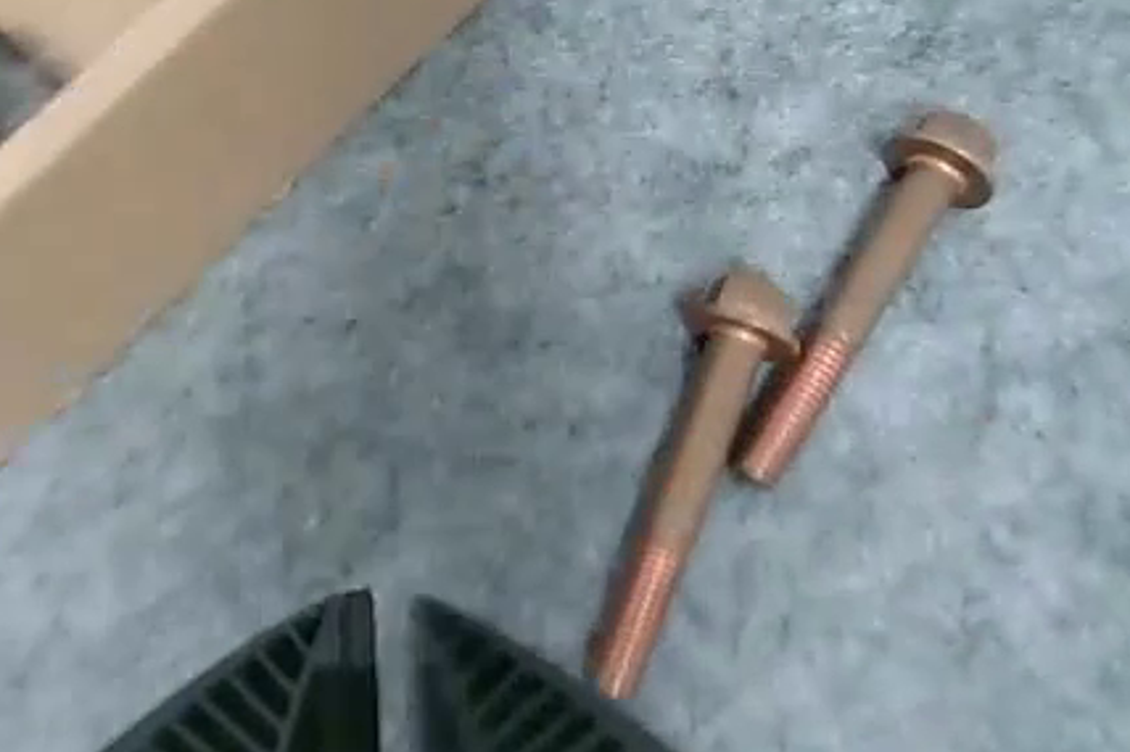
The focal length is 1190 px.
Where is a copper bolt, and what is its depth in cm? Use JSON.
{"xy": [946, 154], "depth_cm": 21.3}
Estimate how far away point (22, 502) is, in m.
0.209
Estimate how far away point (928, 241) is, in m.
0.223
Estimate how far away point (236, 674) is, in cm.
11.3
